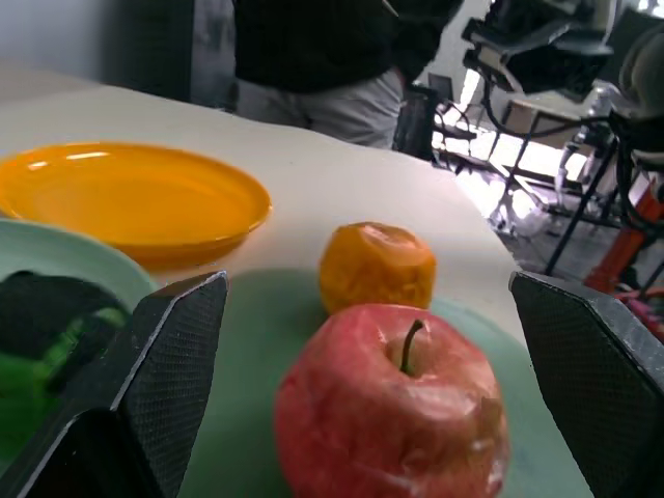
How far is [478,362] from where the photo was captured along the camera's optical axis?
5.36 inches

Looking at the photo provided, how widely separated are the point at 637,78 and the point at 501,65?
0.445 feet

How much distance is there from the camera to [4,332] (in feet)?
0.43

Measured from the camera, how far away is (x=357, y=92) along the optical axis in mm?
888

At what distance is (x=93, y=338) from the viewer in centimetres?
14.4

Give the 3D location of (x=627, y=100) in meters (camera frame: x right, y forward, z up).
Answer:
(0.215, 0.296, 0.111)

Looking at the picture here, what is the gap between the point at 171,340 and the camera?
2.76 inches

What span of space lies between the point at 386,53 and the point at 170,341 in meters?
0.92

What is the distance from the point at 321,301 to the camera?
0.27 meters

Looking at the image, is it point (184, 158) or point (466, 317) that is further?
point (184, 158)

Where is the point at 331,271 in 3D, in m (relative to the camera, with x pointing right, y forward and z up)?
(-0.001, 0.232, -0.011)

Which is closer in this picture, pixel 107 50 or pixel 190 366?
pixel 190 366

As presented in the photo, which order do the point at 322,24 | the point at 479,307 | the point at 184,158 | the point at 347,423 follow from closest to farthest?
the point at 347,423
the point at 479,307
the point at 184,158
the point at 322,24

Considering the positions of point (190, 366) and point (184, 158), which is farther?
point (184, 158)

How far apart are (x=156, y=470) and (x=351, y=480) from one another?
6.7 centimetres

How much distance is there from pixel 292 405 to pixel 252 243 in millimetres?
206

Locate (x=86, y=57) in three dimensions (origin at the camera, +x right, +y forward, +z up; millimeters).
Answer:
(-574, 943, 454)

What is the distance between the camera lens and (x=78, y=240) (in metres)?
0.23

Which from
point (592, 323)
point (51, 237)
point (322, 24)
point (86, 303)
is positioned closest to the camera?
point (592, 323)

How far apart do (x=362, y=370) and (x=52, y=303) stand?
111mm

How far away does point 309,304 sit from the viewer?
259 millimetres

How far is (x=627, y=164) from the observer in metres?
0.34

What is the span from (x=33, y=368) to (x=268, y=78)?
34.41 inches
